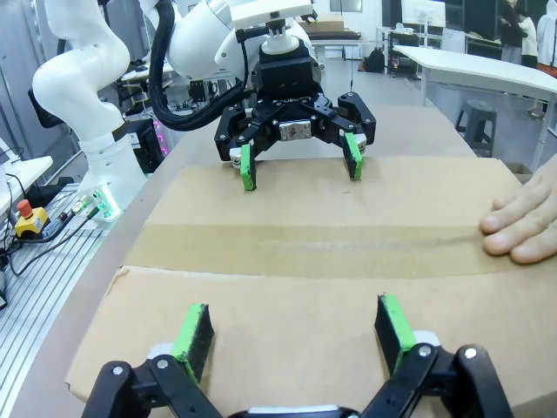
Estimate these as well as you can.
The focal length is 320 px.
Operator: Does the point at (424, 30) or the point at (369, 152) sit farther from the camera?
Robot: Probably the point at (424, 30).
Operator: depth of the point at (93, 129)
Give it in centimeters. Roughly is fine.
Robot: I'd estimate 55cm.
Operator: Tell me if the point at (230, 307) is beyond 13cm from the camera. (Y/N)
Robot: Y.
